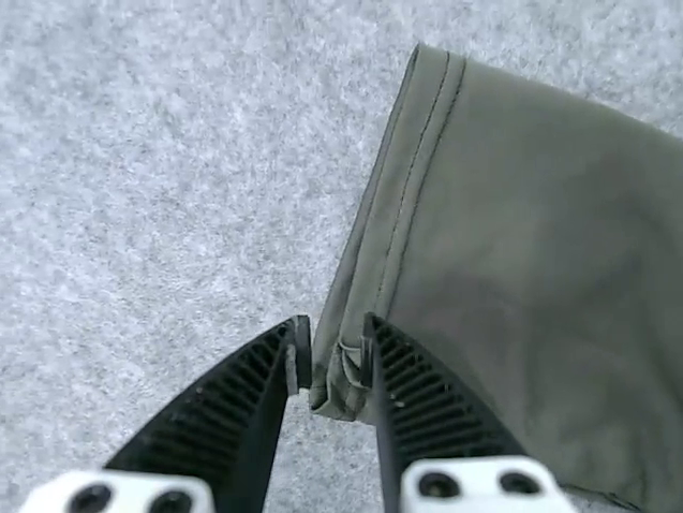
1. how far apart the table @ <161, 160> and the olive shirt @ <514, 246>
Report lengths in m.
0.144
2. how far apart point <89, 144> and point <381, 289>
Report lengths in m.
0.129
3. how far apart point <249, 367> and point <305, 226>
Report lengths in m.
0.098
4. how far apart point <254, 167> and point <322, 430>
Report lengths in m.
0.117
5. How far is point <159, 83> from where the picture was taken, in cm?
18.6
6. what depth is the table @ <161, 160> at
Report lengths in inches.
7.5
